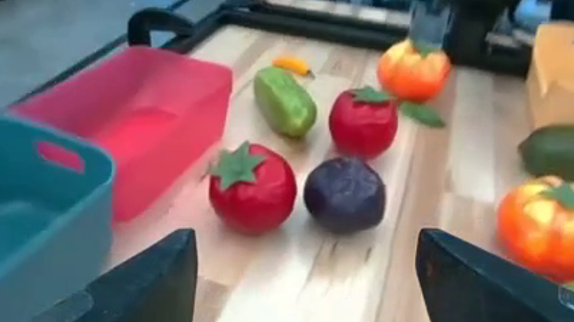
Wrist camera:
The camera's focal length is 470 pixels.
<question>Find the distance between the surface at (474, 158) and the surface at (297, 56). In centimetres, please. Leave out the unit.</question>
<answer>29</answer>
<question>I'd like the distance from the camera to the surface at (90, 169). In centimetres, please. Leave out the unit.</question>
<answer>32</answer>
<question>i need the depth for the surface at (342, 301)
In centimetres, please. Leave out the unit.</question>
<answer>32</answer>
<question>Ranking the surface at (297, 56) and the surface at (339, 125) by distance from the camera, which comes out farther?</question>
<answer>surface at (297, 56)</answer>
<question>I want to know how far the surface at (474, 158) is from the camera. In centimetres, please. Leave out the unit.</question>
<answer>48</answer>
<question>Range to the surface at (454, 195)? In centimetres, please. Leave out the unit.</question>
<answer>43</answer>
